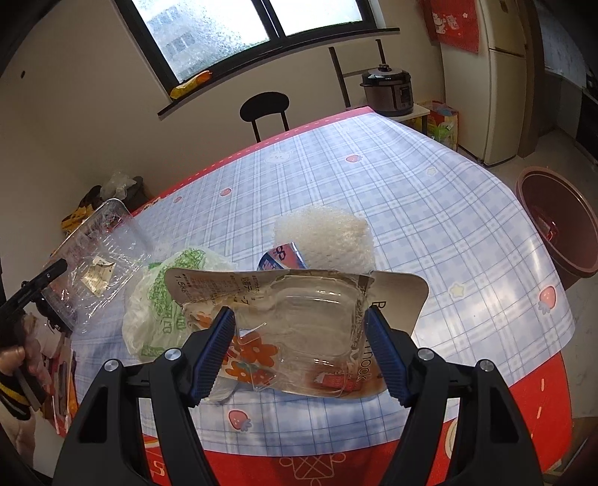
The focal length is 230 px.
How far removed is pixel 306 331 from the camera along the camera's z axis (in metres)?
0.13

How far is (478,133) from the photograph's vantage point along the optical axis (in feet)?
3.38

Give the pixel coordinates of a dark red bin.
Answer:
[557,228]

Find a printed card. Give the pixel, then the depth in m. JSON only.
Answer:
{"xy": [299, 318], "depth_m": 0.131}

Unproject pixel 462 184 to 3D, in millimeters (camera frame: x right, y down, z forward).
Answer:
(224, -88, 247)

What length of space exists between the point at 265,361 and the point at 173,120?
1.37 metres

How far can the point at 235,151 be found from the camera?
1283mm

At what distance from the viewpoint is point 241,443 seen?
17.5cm

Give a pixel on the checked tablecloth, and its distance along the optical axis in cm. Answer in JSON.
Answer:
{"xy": [411, 187], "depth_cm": 30.0}

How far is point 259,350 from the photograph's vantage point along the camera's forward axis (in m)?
0.14

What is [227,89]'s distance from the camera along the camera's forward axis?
1.00 meters

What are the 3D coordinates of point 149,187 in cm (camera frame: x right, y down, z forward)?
(-96.4, -39.6, 123.5)

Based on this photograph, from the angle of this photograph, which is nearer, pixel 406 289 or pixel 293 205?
pixel 406 289

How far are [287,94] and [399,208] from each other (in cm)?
119.9

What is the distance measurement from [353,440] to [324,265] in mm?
182

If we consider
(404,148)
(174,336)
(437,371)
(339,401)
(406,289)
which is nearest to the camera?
(437,371)

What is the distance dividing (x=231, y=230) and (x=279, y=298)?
0.896 ft

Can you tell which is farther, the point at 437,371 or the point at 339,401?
the point at 339,401

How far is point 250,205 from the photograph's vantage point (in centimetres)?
40.2

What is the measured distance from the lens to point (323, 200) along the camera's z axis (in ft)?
1.14
